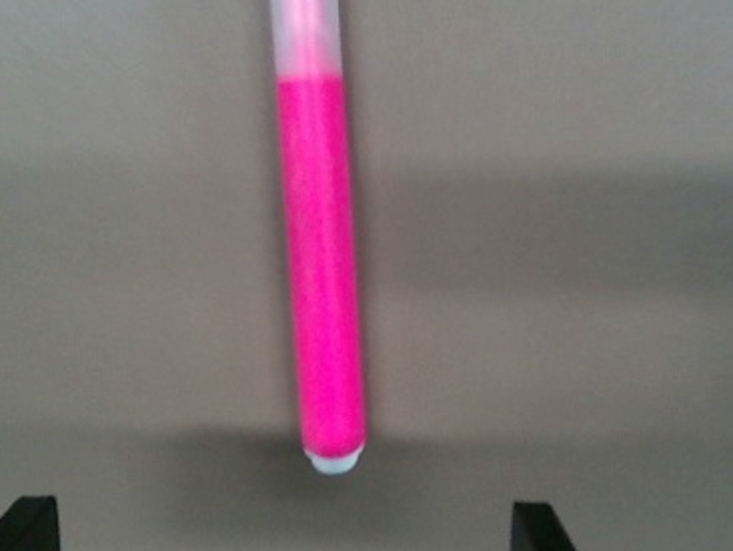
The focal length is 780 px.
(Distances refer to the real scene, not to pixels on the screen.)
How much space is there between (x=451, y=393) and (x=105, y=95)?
0.372 ft

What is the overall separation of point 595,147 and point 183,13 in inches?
4.03

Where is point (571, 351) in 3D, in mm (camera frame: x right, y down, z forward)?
(51, 19, 197)

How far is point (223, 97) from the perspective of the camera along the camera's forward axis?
0.599ft

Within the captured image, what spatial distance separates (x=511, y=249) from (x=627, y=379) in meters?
0.045

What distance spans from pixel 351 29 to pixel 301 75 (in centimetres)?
2.0

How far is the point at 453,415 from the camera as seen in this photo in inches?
7.94

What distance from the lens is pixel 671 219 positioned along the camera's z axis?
7.41 inches

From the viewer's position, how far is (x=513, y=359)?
0.198 m

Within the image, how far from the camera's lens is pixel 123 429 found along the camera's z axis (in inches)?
8.03

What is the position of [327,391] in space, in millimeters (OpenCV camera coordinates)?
(-9, 28, 187)

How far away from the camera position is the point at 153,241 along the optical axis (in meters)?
0.191

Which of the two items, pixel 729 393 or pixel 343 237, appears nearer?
pixel 343 237

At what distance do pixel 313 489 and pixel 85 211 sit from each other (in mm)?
93

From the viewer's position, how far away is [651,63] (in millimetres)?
179

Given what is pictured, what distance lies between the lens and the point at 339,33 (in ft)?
0.569

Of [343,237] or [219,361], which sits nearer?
[343,237]

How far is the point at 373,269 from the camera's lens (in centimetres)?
19.2

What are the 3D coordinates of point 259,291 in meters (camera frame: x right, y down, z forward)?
(-0.027, 0.004, 0.194)

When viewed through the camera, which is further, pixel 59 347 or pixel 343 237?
pixel 59 347

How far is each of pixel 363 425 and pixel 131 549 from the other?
76mm
